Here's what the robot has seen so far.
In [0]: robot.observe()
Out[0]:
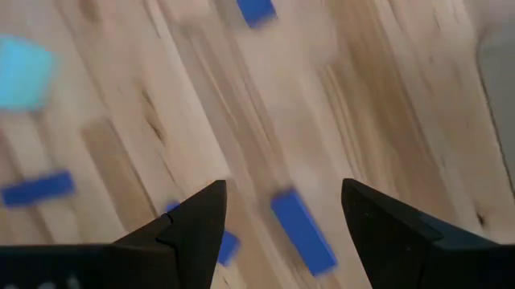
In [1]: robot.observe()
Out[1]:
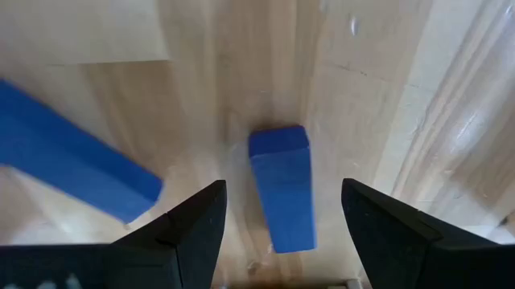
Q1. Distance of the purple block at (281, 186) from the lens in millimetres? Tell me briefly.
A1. 115 millimeters from the camera.

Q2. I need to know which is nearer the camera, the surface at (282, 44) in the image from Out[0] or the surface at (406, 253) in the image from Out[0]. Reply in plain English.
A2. The surface at (406, 253) in the image from Out[0], I think.

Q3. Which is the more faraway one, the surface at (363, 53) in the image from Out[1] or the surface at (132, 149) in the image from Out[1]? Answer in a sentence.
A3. The more distant is the surface at (132, 149) in the image from Out[1].

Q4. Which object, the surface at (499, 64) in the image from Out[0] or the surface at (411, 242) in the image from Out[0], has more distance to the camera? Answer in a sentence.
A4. I'd go with the surface at (499, 64) in the image from Out[0].

